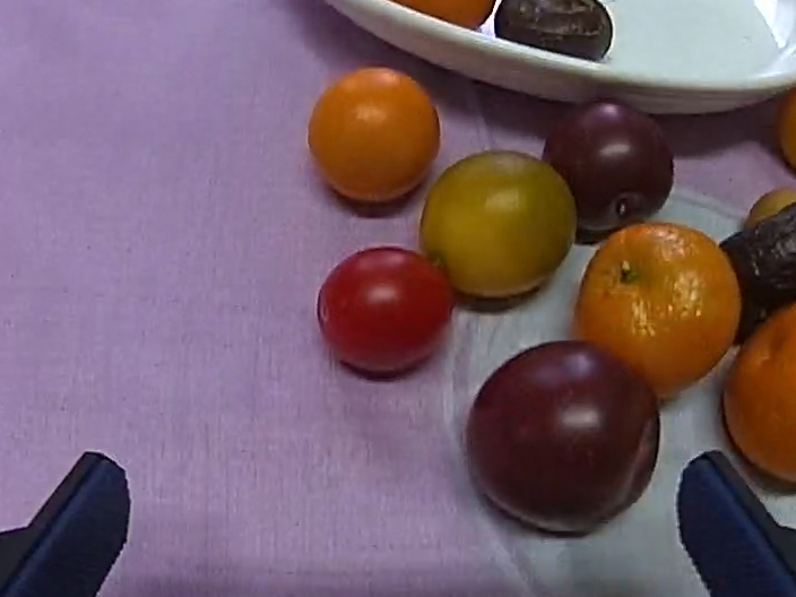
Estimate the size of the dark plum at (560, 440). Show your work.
Physical size ≈ 3.8 cm
Endpoints: (520, 522), (606, 351)
Apparent size = √((606 - 520)² + (522 - 351)²) = 191 px
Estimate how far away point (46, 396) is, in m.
0.155
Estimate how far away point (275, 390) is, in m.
0.163
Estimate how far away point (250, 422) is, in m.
0.158
